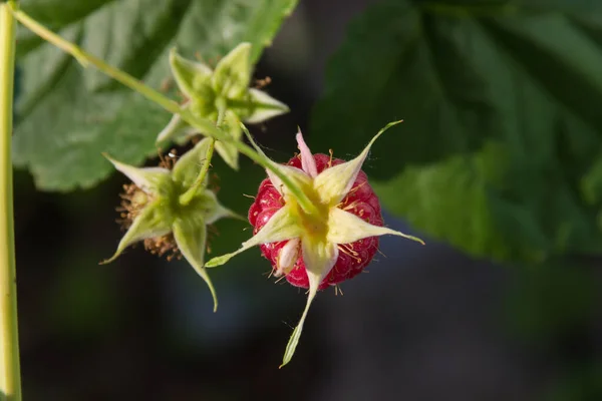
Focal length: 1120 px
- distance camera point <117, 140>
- Somewhere near 17.6 centimetres.
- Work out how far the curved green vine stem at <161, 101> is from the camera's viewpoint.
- About 12.2 centimetres from the camera.
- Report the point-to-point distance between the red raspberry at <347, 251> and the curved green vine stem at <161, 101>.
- approx 3.0 centimetres
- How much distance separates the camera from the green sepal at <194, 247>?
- It's 14.9 centimetres away.
